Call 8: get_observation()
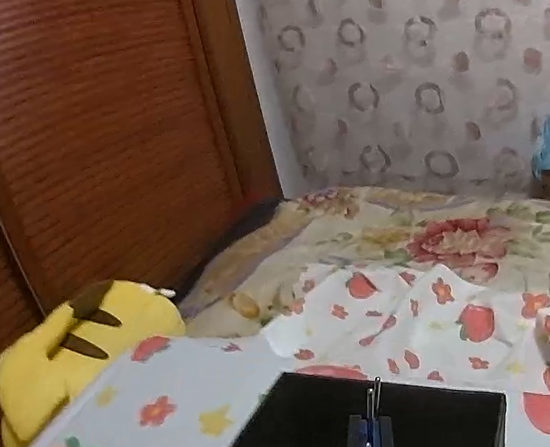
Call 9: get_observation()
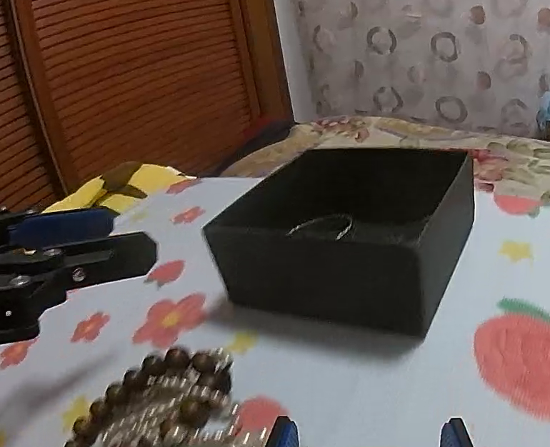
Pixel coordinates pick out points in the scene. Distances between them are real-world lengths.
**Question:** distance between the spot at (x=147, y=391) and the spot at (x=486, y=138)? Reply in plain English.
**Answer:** The real-world distance between the spot at (x=147, y=391) and the spot at (x=486, y=138) is approximately 1.31 meters.

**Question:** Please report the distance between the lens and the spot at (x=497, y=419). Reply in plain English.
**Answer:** The depth of the spot at (x=497, y=419) is 0.15 meters.

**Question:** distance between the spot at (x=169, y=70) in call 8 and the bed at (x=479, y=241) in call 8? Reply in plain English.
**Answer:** The direct distance between the spot at (x=169, y=70) in call 8 and the bed at (x=479, y=241) in call 8 works out to 0.96 meters.

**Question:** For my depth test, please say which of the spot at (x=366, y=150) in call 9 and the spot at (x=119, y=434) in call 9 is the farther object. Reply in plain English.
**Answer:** Of the pair the spot at (x=366, y=150) in call 9 and the spot at (x=119, y=434) in call 9, the one farther out is the spot at (x=366, y=150) in call 9.

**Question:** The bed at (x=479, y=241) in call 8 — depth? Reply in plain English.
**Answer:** The depth of the bed at (x=479, y=241) in call 8 is 1.01 meters.

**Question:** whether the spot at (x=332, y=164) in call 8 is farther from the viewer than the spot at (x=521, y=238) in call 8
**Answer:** Yes.

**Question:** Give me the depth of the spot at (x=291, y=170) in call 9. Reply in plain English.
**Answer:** The spot at (x=291, y=170) in call 9 lies at roughly 0.32 meters from the camera.

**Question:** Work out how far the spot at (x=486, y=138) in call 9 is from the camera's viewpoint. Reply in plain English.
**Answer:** The spot at (x=486, y=138) in call 9 is at a depth of 1.25 meters.

